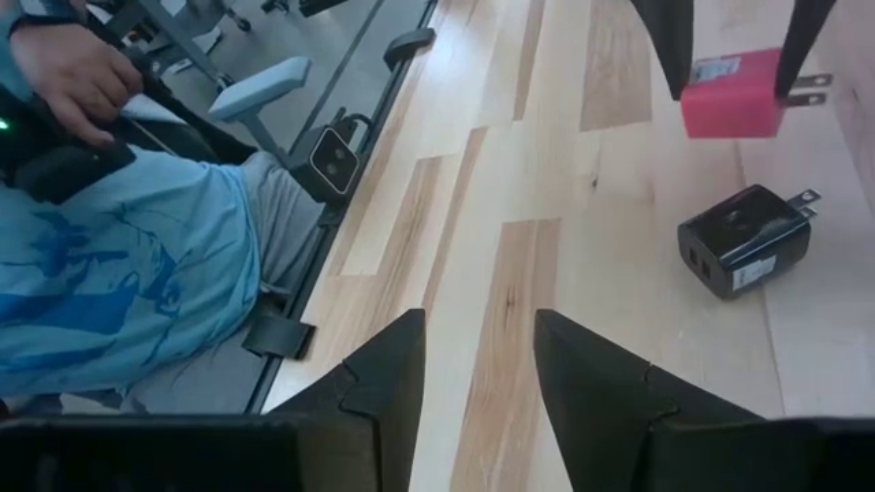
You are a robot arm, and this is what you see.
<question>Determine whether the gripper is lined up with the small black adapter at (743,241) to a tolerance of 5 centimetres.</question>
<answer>no</answer>
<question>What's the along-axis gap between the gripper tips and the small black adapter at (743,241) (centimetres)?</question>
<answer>7.8 centimetres</answer>
